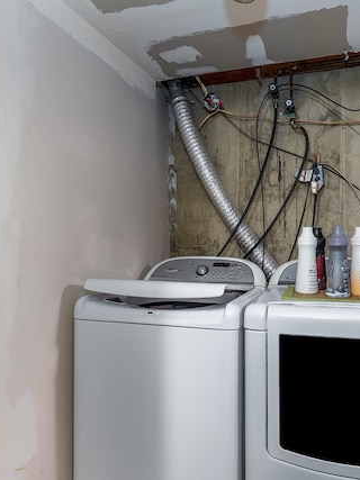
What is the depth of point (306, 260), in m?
1.438
